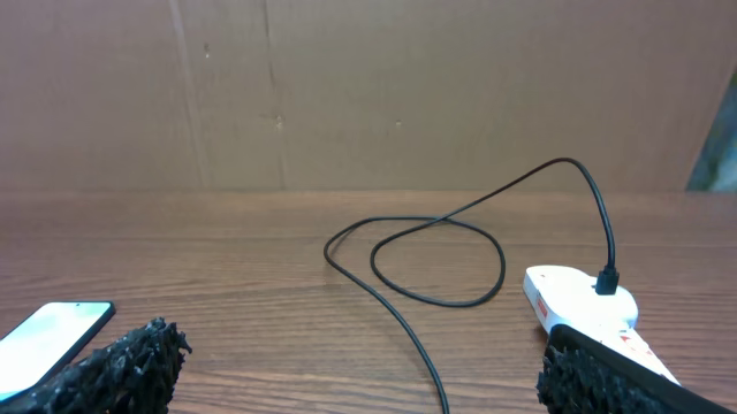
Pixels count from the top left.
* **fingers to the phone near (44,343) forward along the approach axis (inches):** 6.9
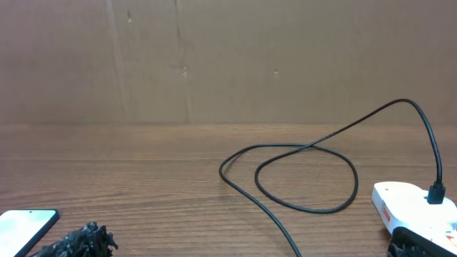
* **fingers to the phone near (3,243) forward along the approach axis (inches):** 6.8
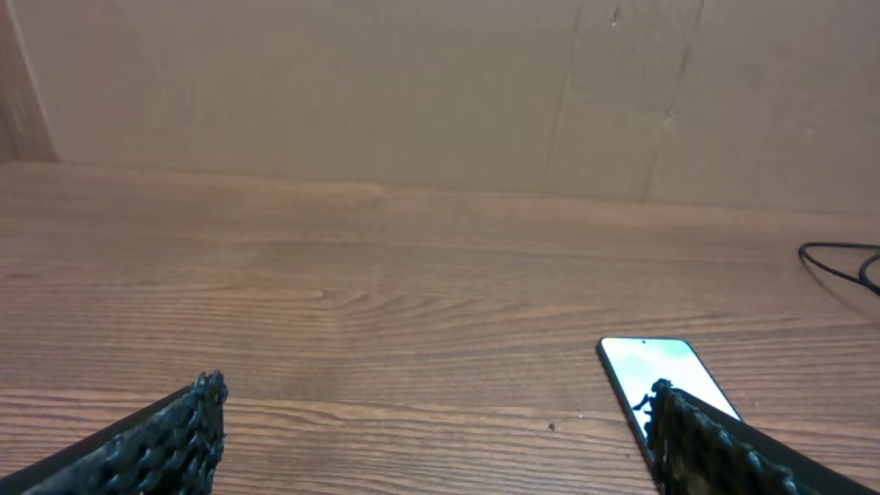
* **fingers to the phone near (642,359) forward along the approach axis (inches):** 7.8
